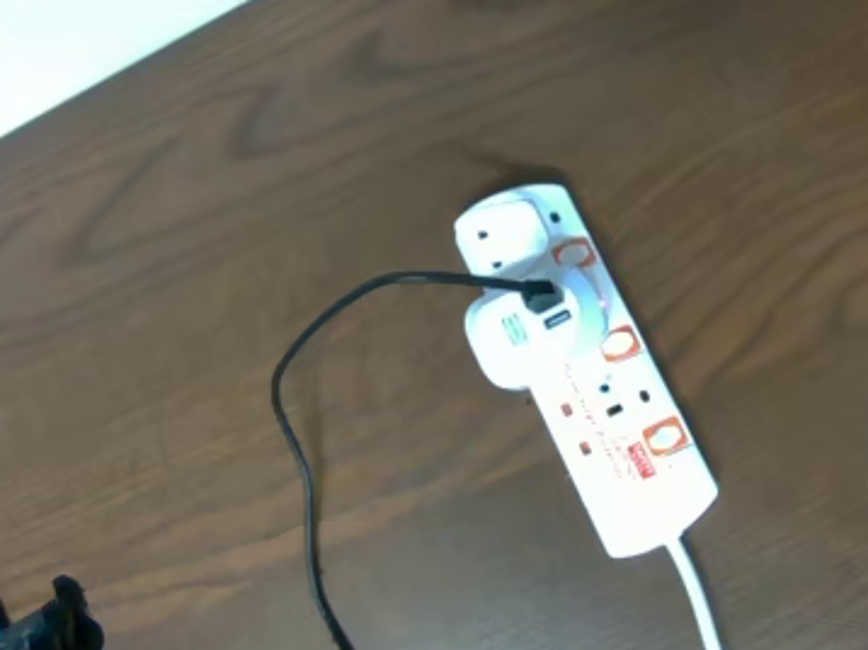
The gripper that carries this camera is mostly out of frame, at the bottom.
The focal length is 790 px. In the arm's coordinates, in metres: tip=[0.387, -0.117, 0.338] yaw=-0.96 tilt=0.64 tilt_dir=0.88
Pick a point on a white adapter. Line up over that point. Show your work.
White adapter: at (561, 348)
Where the gripper would land: (595, 534)
Offset right in the image: about -0.013 m
Offset up in the image: about 0.092 m
Image right, in the arm's axes = (cos(yaw), sin(yaw)) = (cos(-0.96), sin(-0.96)) = (0.574, -0.819)
Image up, in the arm's axes = (-sin(yaw), cos(yaw)) = (0.819, 0.574)
Move = offset right * image right + offset up * image up = -0.013 * (0.574, -0.819) + 0.092 * (0.819, 0.574) = (0.068, 0.063) m
Goal = tip + move = (0.387, -0.117) + (0.068, 0.063) = (0.455, -0.054) m
Length of the move = sqrt(0.068^2 + 0.063^2) = 0.093 m
Lined up already (within 0.02 m)? 0.093 >= 0.02, so no
